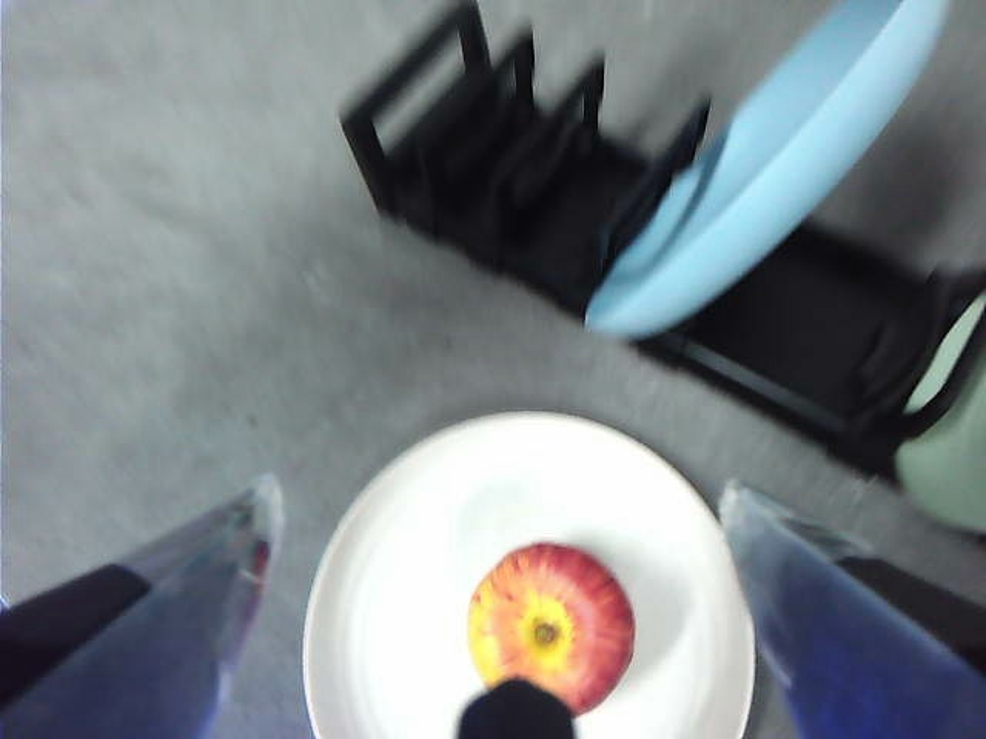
### If the end effector travels 14 inches straight along where it's pointed, does it stop short of the plate @ 402,602? Reply YES or NO.
NO

### The plate @ 402,602 is the target. How far do I shift sideways and vertically to align (inches)?
left 1.9 inches, down 6.2 inches

### Is the apple @ 550,624 on the gripper's right or left side?
right

### Moving forward 8.5 inches along where it's aimed, does the hand stay short of the apple @ 550,624? Reply YES or NO.
NO

